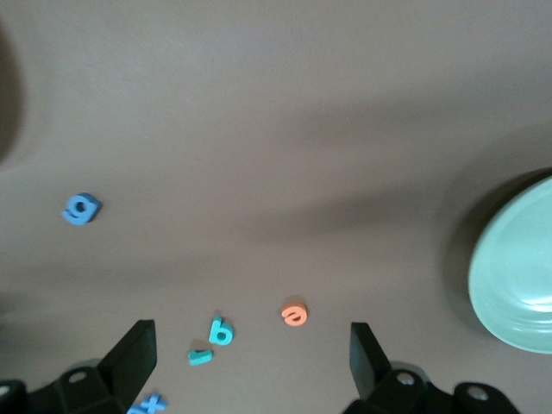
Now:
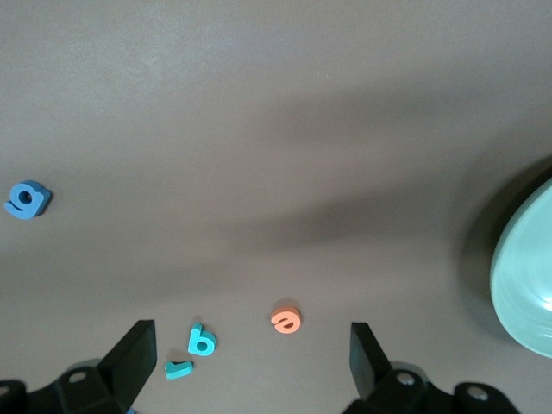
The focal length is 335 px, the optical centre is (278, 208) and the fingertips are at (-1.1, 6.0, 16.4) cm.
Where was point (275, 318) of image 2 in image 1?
[285, 312]
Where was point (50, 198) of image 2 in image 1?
[100, 207]
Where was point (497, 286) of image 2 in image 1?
[474, 285]
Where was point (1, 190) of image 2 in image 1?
[61, 200]
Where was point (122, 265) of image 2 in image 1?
[156, 264]
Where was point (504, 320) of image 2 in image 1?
[481, 315]
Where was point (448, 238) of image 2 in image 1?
[435, 239]
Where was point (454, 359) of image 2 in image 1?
[440, 352]
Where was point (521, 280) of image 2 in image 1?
[496, 280]
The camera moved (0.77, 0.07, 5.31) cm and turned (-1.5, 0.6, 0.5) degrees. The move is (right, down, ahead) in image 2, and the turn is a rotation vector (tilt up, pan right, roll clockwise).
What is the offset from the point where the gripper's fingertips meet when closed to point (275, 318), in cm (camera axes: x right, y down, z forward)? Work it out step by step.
Same point in image 1: (285, 312)
Lens distortion: small
With the camera's turn undone = (285, 312) rotated by (1.5, -0.6, -0.5) degrees = (282, 302)
Shift in y = 302 - 318 = -16 px
Pixels from centre = 302 - 208 = 94 px
Depth = (focal length · move down - pixels from centre · move ahead) / shift = (335 · 0.07 - 94 · 5.31) / (-16) = (23.45 - 499.14) / (-16) = -475.69 / (-16) = 29.7 cm
Right of the camera = (x - centre x) · depth / focal length = (275 - 278) · 29.7 / 335 = -0.3 cm
Down from the camera = (y - centre y) · depth / focal length = (318 - 208) · 29.7 / 335 = 9.8 cm
Offset = (right, down, depth) - fingertips = (-0.3, 9.8, 29.7) - (-1.1, 6.0, 16.4) = (0.8, 3.8, 13.3) cm
Between the fingers? no
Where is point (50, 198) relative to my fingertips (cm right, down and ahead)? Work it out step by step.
Same point in image 1: (100, 207)
Lens distortion: small
With the camera's turn undone = (100, 207) rotated by (1.5, -0.6, -0.5) degrees = (95, 200)
Shift in x = 95 - 50 = 45 px
Pixels from centre = 95 - 278 = -183 px
Depth = (focal length · move right - pixels from centre · move ahead) / shift = (335 · 0.77 - (-183) · 5.31) / 45 = (257.95 - (-971.73)) / 45 = 1229.68 / 45 = 27.3 cm
Right of the camera ≈ -18.8 cm
Down from the camera ≈ -0.8 cm
Offset = (right, down, depth) - fingertips = (-18.8, -0.8, 27.3) - (-1.1, 6.0, 16.4) = (-17.7, -6.8, 10.9) cm
Between the fingers? no
